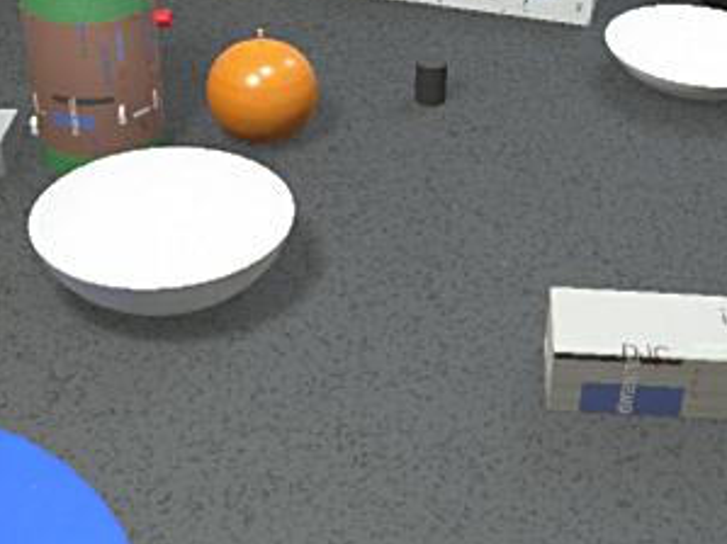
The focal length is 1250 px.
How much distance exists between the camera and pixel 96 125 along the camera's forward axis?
2.247 feet

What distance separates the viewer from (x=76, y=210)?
638 mm

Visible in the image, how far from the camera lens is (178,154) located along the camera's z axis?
657 mm

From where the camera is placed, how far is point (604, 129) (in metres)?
0.758

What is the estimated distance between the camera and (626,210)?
2.246 feet
